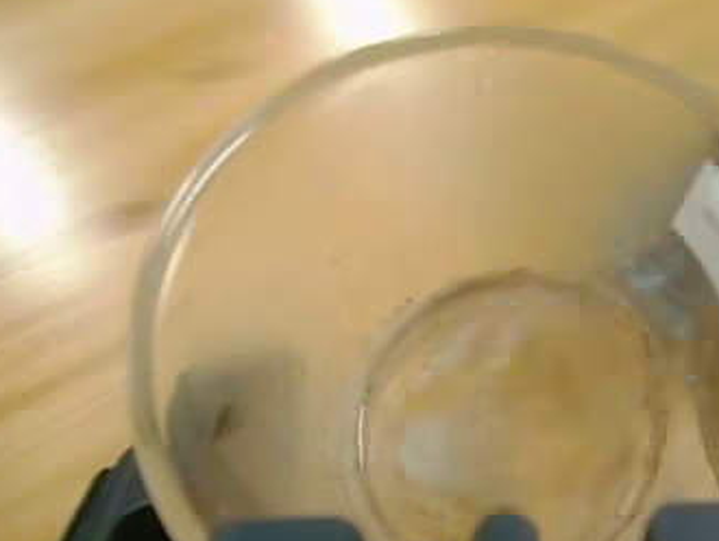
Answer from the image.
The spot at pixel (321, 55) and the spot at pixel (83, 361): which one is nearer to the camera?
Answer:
That would be the spot at pixel (83, 361).
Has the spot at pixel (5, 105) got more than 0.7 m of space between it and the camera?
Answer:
no
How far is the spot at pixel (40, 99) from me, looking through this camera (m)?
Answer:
About 0.320 m from the camera.
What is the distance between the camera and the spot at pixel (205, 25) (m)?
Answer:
0.329 m, roughly.
